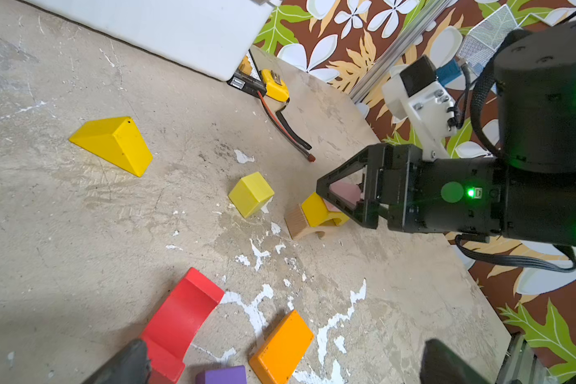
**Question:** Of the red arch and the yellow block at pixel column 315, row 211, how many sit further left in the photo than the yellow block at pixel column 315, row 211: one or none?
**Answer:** one

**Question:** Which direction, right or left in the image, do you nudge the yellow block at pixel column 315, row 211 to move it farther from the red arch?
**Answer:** right

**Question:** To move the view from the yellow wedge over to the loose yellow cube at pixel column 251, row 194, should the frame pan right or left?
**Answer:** right

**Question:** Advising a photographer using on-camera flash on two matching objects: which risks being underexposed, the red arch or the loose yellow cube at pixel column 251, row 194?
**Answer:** the loose yellow cube

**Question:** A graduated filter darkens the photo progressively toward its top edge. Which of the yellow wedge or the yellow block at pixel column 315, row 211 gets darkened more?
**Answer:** the yellow wedge

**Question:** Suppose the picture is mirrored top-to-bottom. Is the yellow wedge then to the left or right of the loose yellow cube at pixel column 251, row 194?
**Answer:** left

